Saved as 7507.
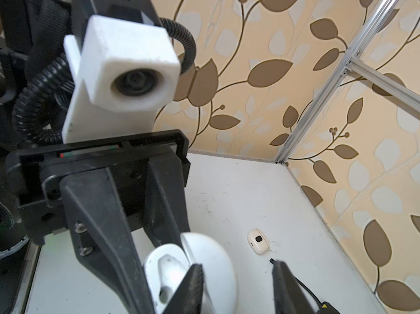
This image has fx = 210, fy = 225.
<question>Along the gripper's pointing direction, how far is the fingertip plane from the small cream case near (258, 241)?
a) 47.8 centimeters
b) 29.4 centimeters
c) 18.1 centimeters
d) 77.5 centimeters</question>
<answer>b</answer>
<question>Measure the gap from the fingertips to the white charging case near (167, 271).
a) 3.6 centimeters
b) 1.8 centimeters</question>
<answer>a</answer>
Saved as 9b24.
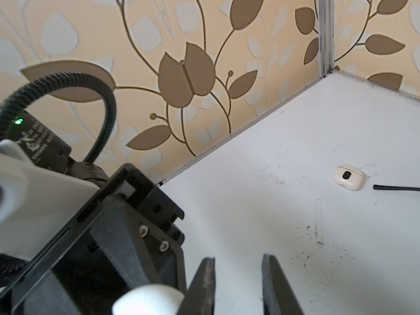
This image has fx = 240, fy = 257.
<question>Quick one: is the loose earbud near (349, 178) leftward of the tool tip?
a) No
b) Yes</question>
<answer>a</answer>
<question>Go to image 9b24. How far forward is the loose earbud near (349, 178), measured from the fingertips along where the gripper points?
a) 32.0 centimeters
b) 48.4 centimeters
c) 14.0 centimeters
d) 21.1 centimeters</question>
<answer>a</answer>
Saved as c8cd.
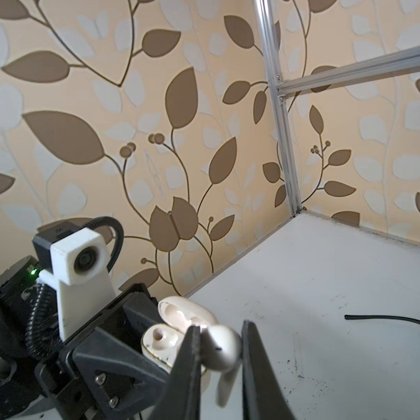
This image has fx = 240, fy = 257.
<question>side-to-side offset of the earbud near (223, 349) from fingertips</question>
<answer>0.2 centimeters right.</answer>
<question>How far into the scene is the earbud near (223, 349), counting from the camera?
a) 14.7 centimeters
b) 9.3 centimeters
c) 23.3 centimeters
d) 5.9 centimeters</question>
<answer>b</answer>
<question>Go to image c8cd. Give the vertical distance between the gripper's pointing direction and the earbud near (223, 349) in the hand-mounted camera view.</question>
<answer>0.2 centimeters down.</answer>
